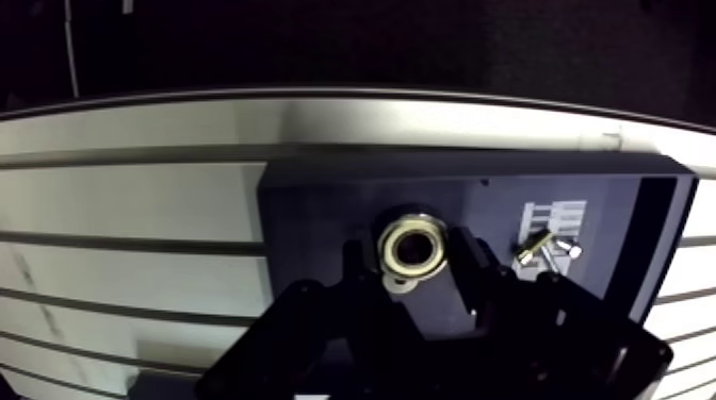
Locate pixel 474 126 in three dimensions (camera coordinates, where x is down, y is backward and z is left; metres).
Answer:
(-0.034, -0.168, -0.057)

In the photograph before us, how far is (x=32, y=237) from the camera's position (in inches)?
7.79

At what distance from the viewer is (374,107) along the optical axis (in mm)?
165

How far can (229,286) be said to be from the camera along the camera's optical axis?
208mm

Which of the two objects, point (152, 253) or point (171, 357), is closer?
point (152, 253)

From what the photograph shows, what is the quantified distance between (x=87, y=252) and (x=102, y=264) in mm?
11

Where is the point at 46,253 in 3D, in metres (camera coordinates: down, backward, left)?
(0.030, -0.200, 0.181)

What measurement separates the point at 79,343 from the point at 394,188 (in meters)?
0.24

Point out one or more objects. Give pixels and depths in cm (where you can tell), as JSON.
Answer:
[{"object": "metal ring bearing", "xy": [412, 228]}, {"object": "black tray", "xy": [320, 223], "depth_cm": 18.3}]

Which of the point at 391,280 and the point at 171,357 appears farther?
the point at 171,357

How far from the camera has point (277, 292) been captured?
0.17 metres

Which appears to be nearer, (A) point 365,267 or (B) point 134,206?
(A) point 365,267

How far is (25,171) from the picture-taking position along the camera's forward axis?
175 millimetres

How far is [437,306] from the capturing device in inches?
8.12

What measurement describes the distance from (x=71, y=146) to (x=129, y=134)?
0.04 m

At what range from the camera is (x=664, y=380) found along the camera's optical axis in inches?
10.77

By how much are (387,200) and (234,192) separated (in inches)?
2.70

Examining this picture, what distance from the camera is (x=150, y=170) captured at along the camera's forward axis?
17.7 cm
